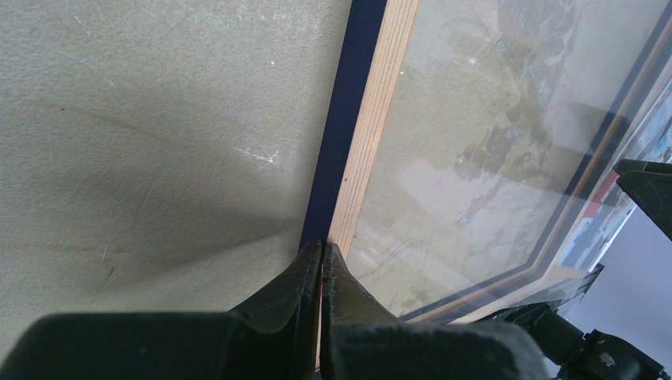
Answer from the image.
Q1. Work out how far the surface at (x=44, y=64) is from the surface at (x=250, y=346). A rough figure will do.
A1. 9 cm

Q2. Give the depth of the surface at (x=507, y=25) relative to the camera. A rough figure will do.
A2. 18 cm

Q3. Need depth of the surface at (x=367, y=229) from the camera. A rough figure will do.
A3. 19 cm

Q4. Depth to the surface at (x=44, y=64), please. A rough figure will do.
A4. 8 cm

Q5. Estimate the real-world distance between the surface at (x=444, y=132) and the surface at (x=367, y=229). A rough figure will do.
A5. 7 cm

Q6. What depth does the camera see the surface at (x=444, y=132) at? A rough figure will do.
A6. 19 cm

